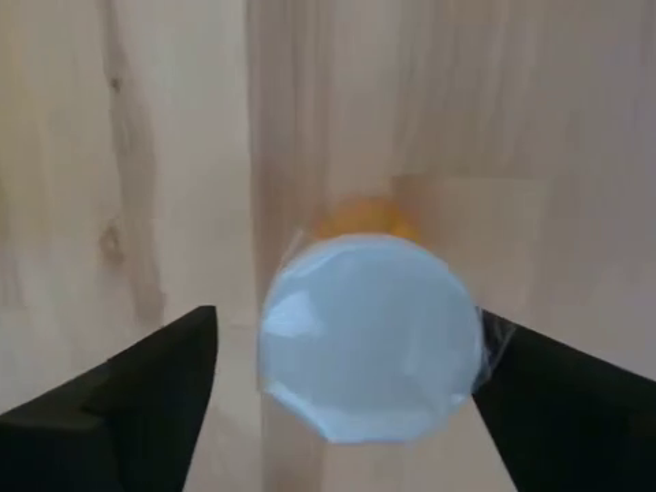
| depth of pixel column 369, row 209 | 5.8 inches |
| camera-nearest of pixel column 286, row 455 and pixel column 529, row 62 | pixel column 529, row 62 |
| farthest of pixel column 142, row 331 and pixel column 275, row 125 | pixel column 142, row 331 |
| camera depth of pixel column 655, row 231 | 5.7 inches |
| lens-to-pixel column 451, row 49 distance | 5.2 inches |
